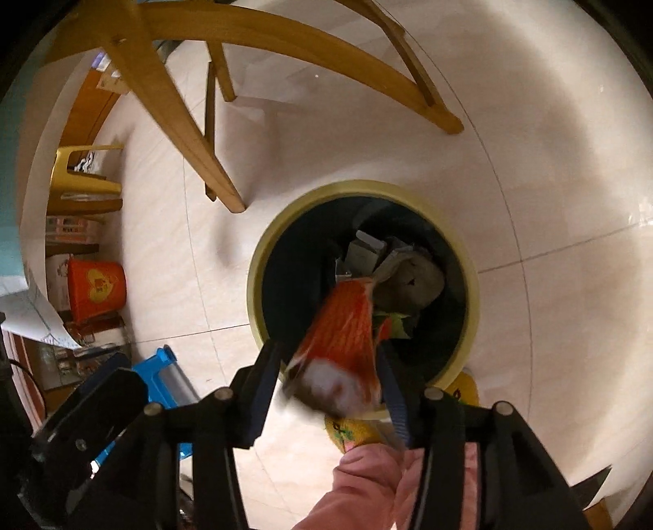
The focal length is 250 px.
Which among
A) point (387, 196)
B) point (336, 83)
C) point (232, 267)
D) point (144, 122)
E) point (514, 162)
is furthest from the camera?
point (144, 122)

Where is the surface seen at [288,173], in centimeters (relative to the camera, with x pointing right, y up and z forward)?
(-8.6, 23.9, 51.5)

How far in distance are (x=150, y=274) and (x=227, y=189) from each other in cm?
61.7

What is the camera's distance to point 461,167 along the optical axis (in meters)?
0.382

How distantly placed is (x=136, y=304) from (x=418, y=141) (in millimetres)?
1166

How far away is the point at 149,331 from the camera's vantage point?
832 mm

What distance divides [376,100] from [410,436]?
1.854 ft

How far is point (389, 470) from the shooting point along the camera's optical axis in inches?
14.03

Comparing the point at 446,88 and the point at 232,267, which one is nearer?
the point at 446,88

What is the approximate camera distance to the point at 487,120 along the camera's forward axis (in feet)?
1.120

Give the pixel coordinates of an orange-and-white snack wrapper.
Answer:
(347, 326)

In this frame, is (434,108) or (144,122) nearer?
(434,108)

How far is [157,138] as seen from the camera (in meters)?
0.734

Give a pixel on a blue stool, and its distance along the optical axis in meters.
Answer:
(163,374), 0.723 meters

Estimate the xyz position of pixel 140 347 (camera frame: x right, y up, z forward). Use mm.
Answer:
(-869, -310, 896)

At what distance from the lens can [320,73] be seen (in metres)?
0.458

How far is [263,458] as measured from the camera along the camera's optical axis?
0.656 metres

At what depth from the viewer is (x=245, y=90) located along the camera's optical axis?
54.5cm

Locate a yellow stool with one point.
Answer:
[75, 181]

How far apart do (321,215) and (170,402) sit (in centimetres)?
81.1

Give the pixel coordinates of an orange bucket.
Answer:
[95,287]
